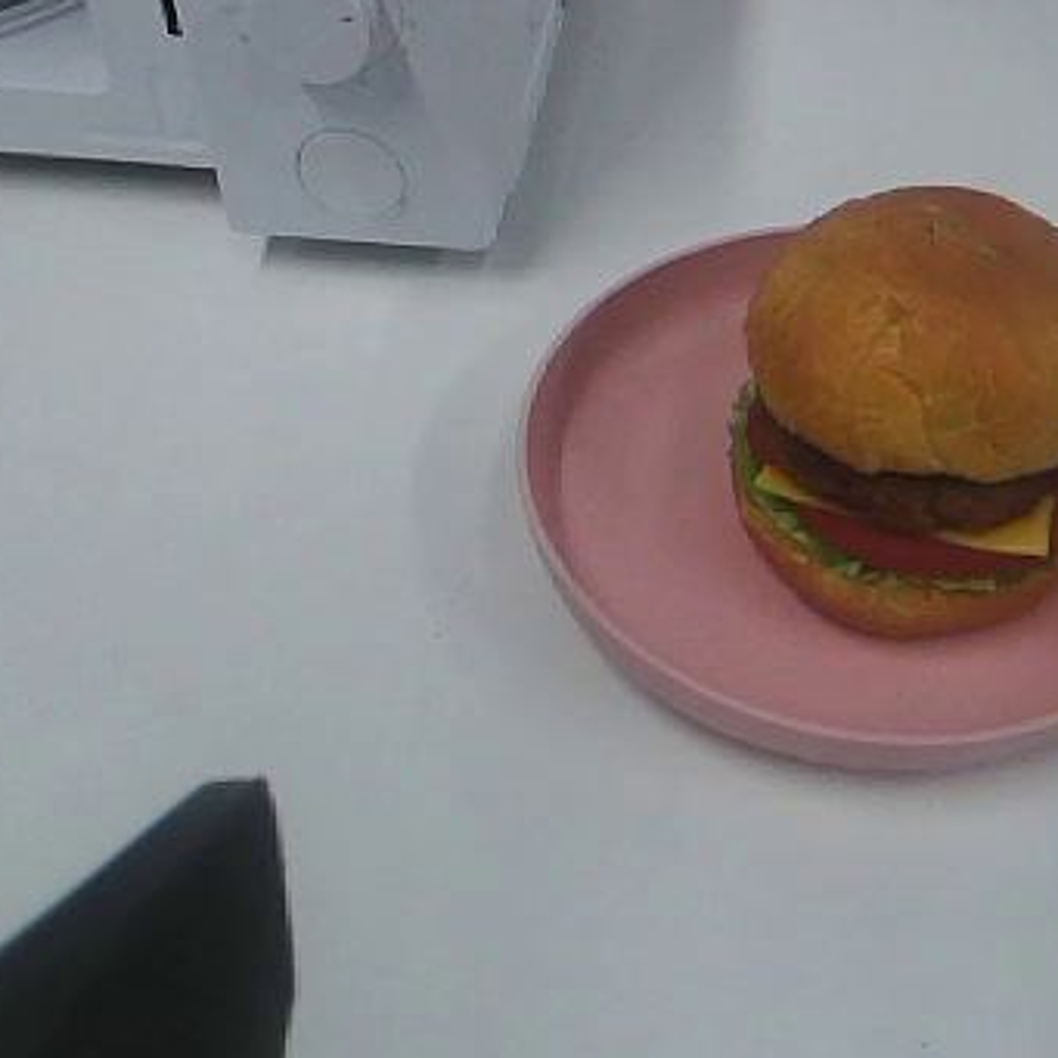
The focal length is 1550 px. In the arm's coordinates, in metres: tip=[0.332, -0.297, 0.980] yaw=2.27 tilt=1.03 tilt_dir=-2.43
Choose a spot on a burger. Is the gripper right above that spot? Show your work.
Burger: at (932, 411)
Spot straight below the gripper: below the picture
Error right in the picture ≈ 0.063 m
Error up in the picture ≈ 0.204 m
Picture right, in the arm's axes = (cos(yaw), sin(yaw)) = (cos(2.27), sin(2.27)) = (-0.644, 0.765)
Picture up, in the arm's axes = (-sin(yaw), cos(yaw)) = (-0.765, -0.644)
Move = error right × picture right + error up × picture up = 0.063 × (-0.644, 0.765) + 0.204 × (-0.765, -0.644) = (-0.197, -0.083) m
Target = tip + move = (0.332, -0.297) + (-0.197, -0.083) = (0.135, -0.380) m
Length of the move = √((-0.197)² + (-0.083)²) = 0.214 m
Lined up (within 0.02 m)? 0.214 ≥ 0.02, so no
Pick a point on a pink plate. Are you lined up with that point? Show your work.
Pink plate: at (622, 473)
Spot straight below the gripper: below the picture
Error right in the picture ≈ -0.018 m
Error up in the picture ≈ 0.244 m
Picture right, in the arm's axes = (cos(yaw), sin(yaw)) = (cos(2.27), sin(2.27)) = (-0.644, 0.765)
Picture up, in the arm's axes = (-sin(yaw), cos(yaw)) = (-0.765, -0.644)
Move = error right × picture right + error up × picture up = -0.018 × (-0.644, 0.765) + 0.244 × (-0.765, -0.644) = (-0.175, -0.171) m
Target = tip + move = (0.332, -0.297) + (-0.175, -0.171) = (0.157, -0.468) m
Length of the move = √((-0.175)² + (-0.171)²) = 0.245 m
Lined up (within 0.02 m)? 0.245 ≥ 0.02, so no
